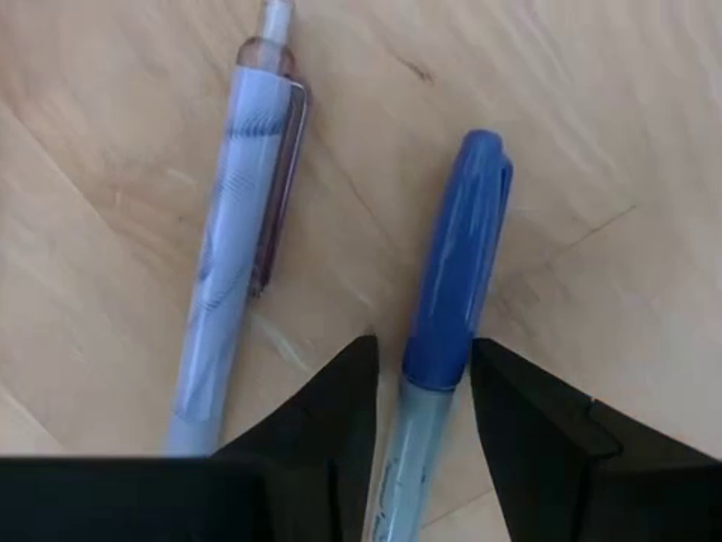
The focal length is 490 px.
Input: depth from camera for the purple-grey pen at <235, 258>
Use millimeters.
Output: 98 mm
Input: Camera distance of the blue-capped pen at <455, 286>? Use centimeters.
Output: 9.4 cm
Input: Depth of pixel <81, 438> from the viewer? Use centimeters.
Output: 11.7 cm
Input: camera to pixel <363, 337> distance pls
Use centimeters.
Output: 10.4 cm
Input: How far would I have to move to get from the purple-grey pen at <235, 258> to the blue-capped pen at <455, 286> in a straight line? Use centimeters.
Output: 4.4 cm
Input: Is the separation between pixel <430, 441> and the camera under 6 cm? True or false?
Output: false
